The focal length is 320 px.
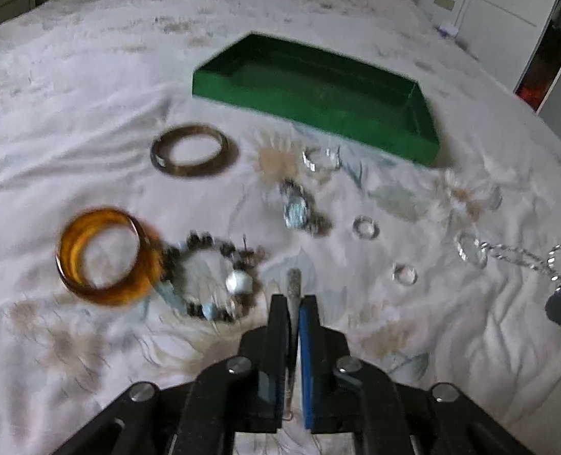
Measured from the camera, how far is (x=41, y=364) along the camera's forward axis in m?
0.146

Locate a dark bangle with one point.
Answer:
(191, 150)

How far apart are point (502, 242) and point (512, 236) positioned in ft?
0.083

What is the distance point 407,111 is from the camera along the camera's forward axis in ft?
1.451

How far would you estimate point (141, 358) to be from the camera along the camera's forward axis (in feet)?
0.542

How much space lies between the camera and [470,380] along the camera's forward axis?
186mm

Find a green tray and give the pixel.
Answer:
[314, 96]

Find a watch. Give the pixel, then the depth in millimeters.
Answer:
(299, 208), 256 millimeters

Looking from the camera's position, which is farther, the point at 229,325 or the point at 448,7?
the point at 448,7

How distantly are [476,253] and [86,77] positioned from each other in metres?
0.539

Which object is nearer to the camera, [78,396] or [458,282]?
[78,396]

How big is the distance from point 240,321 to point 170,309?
0.156ft

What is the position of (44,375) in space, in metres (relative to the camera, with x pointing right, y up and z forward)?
(-0.152, -0.096, 0.143)

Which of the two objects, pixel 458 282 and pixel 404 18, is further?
pixel 404 18

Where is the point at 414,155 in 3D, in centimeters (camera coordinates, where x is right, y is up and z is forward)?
(15.4, 8.3, 33.3)

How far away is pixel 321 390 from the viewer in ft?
0.218

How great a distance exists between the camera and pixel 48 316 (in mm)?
167

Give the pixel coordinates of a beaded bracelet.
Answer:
(212, 280)

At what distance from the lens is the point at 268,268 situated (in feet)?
0.727

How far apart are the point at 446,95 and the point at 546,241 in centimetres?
35.5

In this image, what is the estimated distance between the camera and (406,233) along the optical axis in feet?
0.866

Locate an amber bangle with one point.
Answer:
(107, 254)
